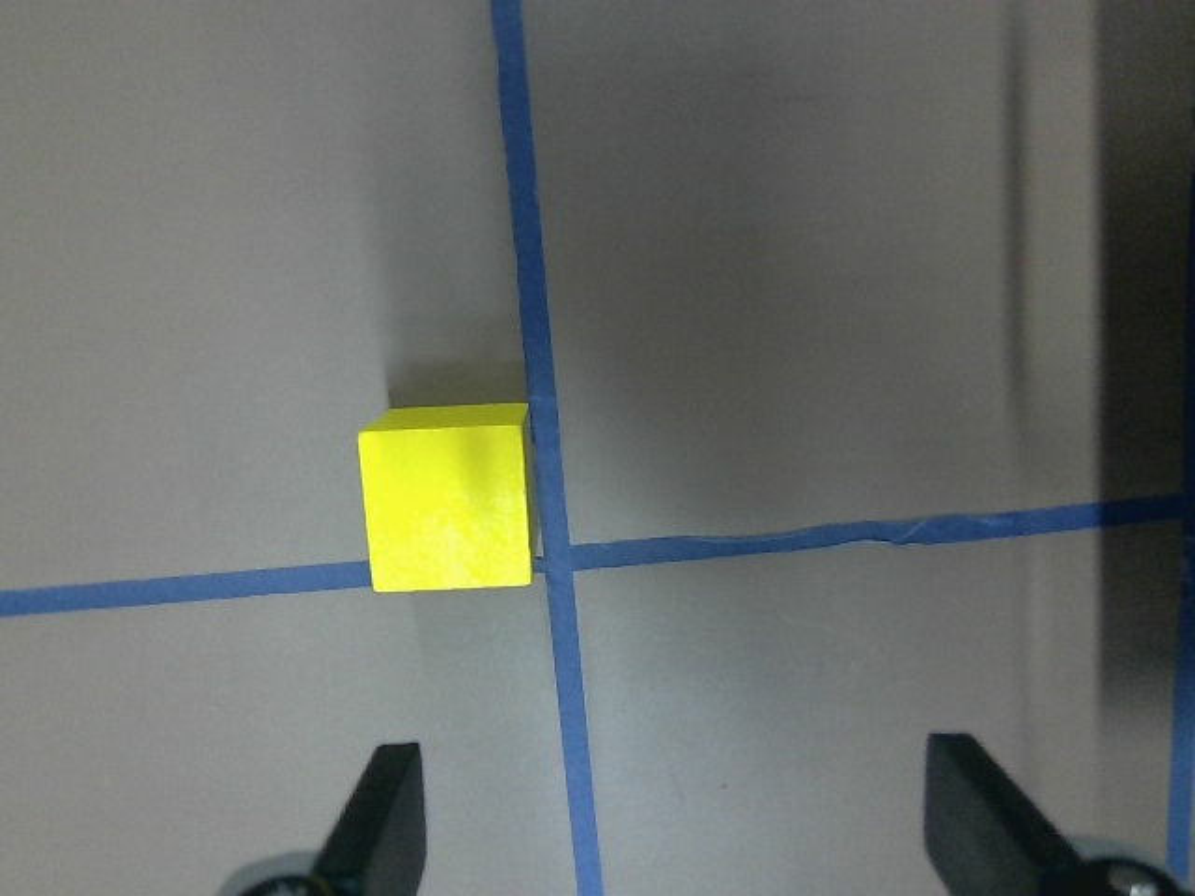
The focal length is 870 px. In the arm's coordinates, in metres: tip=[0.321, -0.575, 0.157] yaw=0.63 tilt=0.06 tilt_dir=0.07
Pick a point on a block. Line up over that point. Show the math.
Block: pixel (445, 476)
Where the gripper would land: (616, 543)
Offset right in the image ~ -0.054 m
Offset up in the image ~ 0.036 m
Image right, in the arm's axes = (cos(yaw), sin(yaw)) = (cos(0.63), sin(0.63)) = (0.808, 0.589)
Image up, in the arm's axes = (-sin(yaw), cos(yaw)) = (-0.589, 0.808)
Move = offset right * image right + offset up * image up = -0.054 * (0.808, 0.589) + 0.036 * (-0.589, 0.808) = (-0.065, -0.003) m
New position = tip + move = (0.321, -0.575) + (-0.065, -0.003) = (0.256, -0.578) m
Distance to move = sqrt((-0.065)**2 + (-0.003)**2) = 0.065 m
Lined up already (within 0.02 m)? 0.065 >= 0.02, so no
